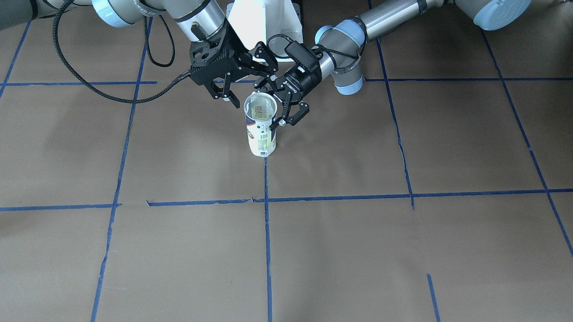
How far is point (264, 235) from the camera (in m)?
0.795
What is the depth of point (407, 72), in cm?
103.5
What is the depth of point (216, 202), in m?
0.825
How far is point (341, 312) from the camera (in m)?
0.729
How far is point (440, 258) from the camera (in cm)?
78.7
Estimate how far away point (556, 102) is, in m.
1.017
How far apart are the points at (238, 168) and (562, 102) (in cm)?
107.4
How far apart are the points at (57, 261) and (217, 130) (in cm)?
51.3
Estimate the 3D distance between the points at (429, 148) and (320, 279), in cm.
50.5
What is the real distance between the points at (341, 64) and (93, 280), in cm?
79.4
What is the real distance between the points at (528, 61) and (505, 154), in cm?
41.6
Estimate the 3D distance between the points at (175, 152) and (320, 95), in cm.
47.3
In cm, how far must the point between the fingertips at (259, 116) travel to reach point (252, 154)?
16.9
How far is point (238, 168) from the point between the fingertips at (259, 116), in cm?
19.3
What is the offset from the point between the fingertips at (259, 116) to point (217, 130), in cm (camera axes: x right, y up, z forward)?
-14.1, -1.6, 17.5
